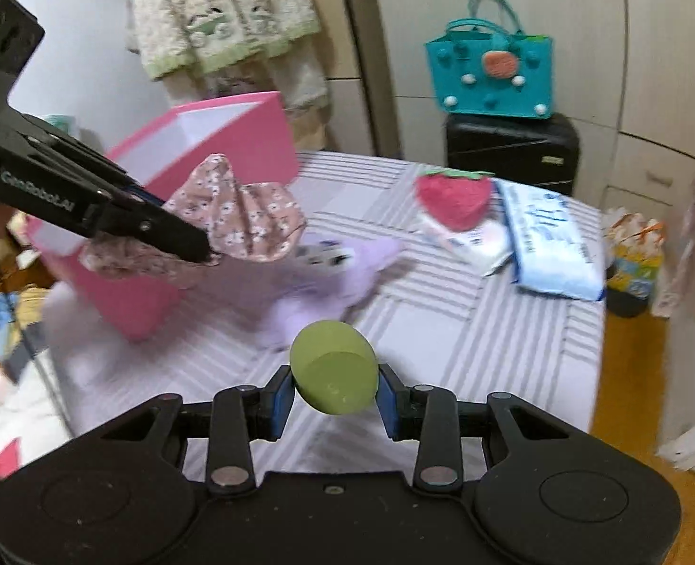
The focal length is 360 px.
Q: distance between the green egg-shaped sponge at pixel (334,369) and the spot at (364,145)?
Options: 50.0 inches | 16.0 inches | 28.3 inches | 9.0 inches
50.0 inches
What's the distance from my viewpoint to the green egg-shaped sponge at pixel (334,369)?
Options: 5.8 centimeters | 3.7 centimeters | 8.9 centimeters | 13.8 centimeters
13.8 centimeters
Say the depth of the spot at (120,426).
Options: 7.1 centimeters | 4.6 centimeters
7.1 centimeters
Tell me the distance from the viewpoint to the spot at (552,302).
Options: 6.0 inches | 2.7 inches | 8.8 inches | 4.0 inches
8.8 inches
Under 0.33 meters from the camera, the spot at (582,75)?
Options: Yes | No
No
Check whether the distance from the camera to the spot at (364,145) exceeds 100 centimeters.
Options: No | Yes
Yes
